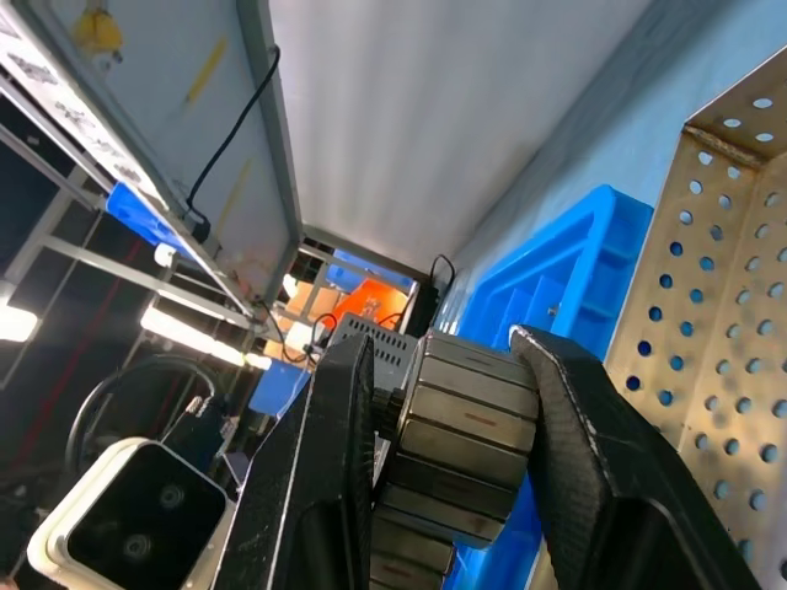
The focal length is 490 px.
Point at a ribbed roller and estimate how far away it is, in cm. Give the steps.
Pixel: (455, 467)
Endpoints: (435, 536), (487, 350)
Size in pixels = √((487 − 435)² + (536 − 350)²) = 193 px
Real size ≈ 3.5 cm
Distance from the camera = focal length × real size / size in pixels = 490 × 3.5 / 193 = 8.9 cm
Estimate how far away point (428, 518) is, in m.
0.086
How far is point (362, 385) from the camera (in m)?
0.082
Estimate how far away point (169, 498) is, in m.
0.164
